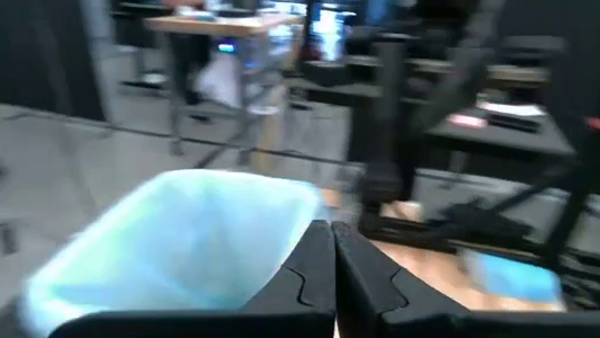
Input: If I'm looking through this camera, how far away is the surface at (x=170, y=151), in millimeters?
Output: About 3078mm.
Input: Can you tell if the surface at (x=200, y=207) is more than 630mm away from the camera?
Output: Nope.
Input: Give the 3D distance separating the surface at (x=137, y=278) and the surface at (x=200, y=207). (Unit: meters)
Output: About 0.110m.
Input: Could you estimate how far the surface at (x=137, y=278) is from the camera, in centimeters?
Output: About 33.2cm.
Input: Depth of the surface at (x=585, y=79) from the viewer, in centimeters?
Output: About 216.7cm.
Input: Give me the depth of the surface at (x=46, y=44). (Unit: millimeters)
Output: About 3163mm.
